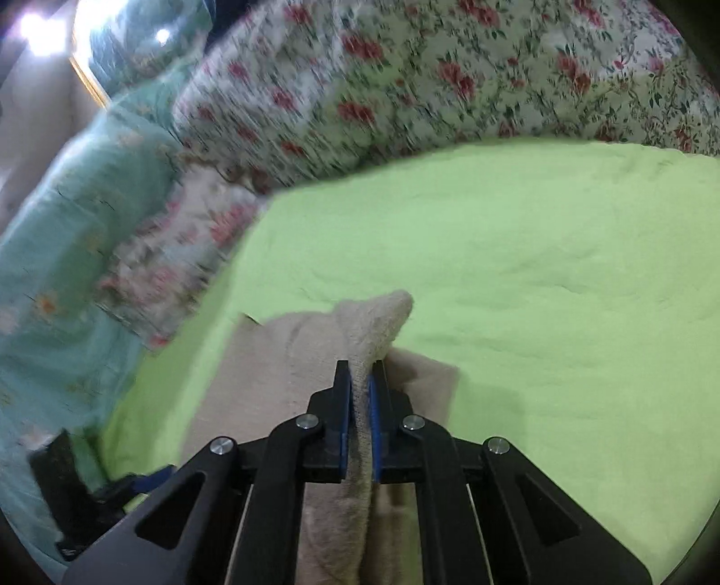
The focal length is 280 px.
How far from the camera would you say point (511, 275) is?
20.1cm

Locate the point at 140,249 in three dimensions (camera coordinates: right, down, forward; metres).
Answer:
(-0.446, -0.100, 0.436)

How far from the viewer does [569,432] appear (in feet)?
0.400

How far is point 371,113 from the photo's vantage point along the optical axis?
1.026ft

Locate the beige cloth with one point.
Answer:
(378, 324)

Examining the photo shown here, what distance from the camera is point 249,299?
0.381 meters

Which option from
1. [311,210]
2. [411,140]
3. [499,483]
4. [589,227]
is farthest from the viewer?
[311,210]

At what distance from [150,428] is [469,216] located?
1.807 feet

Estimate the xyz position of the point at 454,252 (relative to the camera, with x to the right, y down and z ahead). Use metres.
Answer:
(0.088, -0.042, 0.241)

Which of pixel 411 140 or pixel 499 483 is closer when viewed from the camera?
pixel 499 483

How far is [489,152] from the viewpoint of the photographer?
273mm

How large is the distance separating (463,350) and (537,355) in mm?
57

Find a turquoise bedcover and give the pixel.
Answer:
(59,270)

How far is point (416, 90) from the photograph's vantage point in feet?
0.871

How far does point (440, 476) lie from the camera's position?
5.5 centimetres

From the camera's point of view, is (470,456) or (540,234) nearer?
(470,456)

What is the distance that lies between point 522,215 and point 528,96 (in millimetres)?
159

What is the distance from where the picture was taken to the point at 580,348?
0.474ft

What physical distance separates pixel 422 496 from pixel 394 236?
0.862ft
